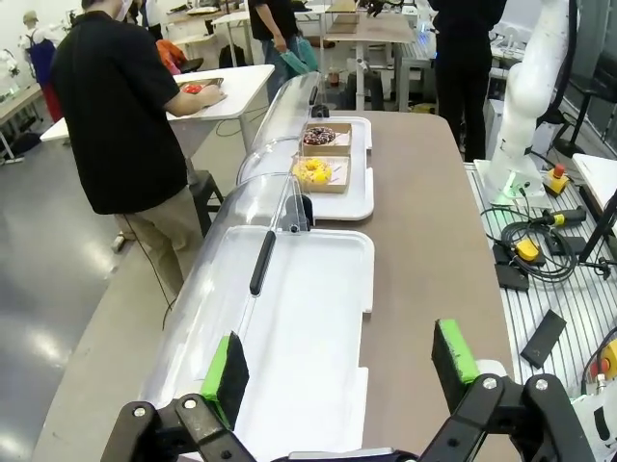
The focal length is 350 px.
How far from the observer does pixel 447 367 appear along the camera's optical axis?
11.3cm

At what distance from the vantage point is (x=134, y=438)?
77 mm

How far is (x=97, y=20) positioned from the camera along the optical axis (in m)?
0.694

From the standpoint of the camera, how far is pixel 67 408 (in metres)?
1.260

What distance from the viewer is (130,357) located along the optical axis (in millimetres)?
1465

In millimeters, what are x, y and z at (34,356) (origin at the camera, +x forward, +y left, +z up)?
(1459, 1547, -689)

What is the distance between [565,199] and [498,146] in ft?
1.047

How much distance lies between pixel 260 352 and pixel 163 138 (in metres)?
0.707

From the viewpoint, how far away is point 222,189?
2.237 m

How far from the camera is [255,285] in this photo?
38.5 centimetres

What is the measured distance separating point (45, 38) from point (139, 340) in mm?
3237

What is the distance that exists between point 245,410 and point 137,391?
1202 mm

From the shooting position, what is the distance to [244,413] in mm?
458

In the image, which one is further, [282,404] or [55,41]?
[55,41]

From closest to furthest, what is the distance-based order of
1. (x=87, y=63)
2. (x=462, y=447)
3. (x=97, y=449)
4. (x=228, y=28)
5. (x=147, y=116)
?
1. (x=462, y=447)
2. (x=87, y=63)
3. (x=147, y=116)
4. (x=97, y=449)
5. (x=228, y=28)

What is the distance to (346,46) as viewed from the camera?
9.555 ft

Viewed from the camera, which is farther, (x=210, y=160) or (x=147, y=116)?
(x=210, y=160)

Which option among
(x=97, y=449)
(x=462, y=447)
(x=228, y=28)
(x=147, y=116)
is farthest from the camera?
(x=228, y=28)

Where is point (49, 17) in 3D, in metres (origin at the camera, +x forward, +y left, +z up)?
(2.832, 3.196, 2.704)

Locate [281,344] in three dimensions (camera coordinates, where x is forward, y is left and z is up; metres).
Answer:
(0.541, 0.040, -0.174)

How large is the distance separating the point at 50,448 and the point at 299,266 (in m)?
1.603

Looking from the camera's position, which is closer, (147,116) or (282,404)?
(282,404)

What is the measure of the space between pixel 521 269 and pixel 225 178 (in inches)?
77.78
